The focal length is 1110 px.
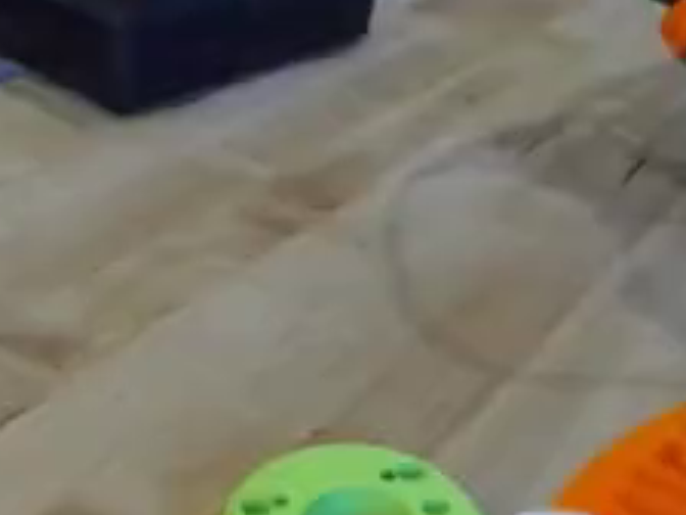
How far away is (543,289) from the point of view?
0.55 m

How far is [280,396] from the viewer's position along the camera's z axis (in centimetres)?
45.3

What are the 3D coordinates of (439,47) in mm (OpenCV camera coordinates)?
(71, -149, 818)

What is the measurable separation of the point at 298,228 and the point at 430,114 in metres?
0.17

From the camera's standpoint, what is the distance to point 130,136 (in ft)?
2.09

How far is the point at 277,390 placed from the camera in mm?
455

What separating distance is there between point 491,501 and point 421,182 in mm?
256

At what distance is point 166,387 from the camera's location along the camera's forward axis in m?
0.45

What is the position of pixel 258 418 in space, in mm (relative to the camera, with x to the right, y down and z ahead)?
(-33, 63, 440)

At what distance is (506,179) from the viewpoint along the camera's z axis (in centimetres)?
64.5

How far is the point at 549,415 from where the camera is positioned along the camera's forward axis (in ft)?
1.50

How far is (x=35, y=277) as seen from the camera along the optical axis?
50.8 centimetres

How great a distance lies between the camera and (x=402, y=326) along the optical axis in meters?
0.51

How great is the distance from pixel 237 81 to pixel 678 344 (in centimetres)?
33.8

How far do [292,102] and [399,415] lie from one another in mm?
304

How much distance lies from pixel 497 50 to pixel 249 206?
1.040 ft

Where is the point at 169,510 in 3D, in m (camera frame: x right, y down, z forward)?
(-0.060, 0.088, 0.391)
